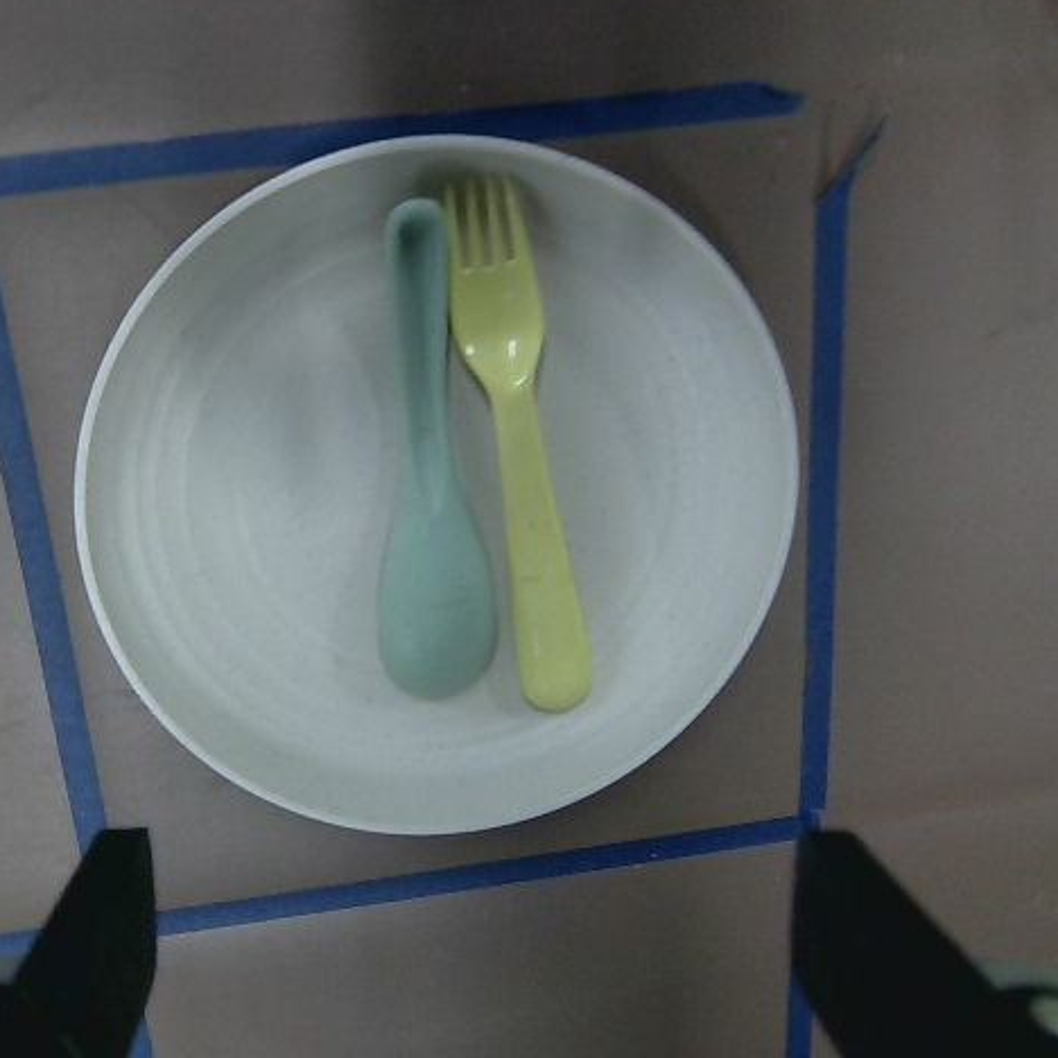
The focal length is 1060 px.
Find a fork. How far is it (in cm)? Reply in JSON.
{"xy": [496, 301], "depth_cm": 28.8}
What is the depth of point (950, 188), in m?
0.31
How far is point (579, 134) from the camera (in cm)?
29.3
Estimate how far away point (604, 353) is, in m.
0.31
